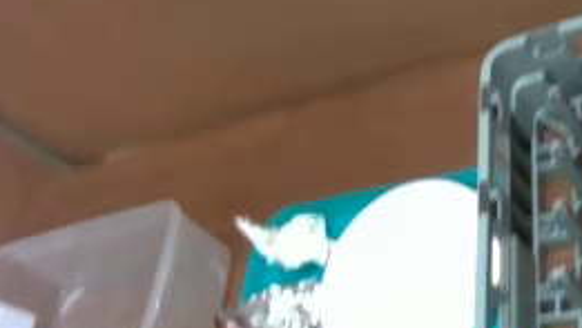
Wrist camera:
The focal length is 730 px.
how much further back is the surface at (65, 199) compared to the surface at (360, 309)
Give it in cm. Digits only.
47.0

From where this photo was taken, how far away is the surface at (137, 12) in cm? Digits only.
85.3

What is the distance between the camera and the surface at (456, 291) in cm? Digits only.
61.0

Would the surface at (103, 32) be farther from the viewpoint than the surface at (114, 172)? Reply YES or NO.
NO

